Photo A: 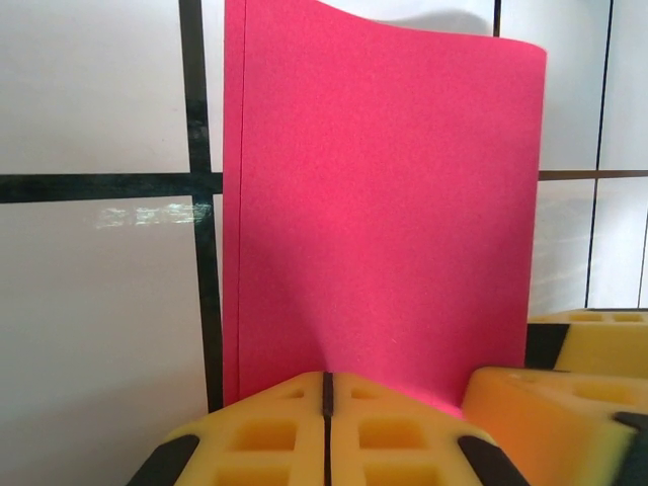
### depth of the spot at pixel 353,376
8.7 cm

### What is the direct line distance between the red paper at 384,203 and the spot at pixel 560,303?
13.3 cm

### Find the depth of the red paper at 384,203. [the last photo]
9.7 cm

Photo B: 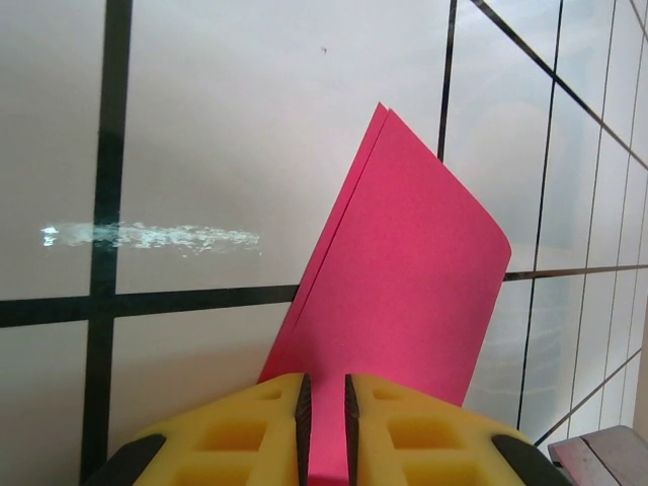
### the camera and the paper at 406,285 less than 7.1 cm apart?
No

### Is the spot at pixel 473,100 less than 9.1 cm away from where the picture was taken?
No

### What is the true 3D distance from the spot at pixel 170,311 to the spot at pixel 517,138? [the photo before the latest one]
10.2 cm

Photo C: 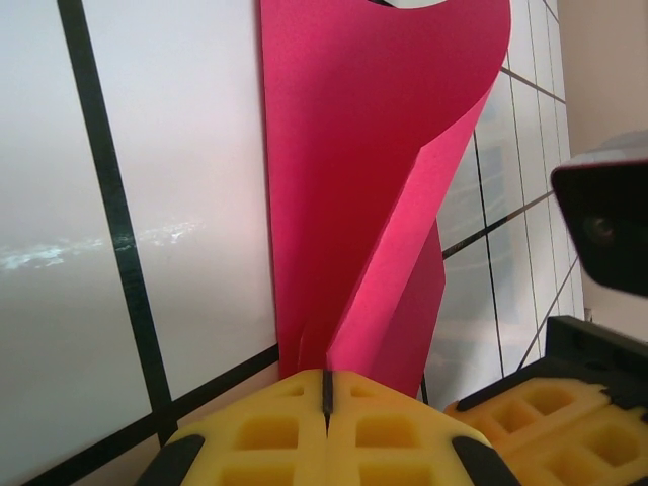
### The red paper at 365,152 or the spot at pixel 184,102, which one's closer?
The spot at pixel 184,102

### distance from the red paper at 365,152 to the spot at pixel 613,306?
64.9 cm

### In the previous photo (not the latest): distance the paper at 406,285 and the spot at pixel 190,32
8.9 cm

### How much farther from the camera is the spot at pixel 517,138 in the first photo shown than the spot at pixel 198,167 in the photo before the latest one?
3.8 cm

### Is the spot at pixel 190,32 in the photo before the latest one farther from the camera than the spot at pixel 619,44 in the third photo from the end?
No

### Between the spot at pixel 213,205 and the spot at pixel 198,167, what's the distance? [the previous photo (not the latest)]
0.8 cm

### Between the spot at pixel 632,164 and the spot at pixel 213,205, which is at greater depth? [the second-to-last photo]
The spot at pixel 632,164

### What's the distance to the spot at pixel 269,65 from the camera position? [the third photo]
9.7 cm

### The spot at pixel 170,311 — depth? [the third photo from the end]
7.1 cm

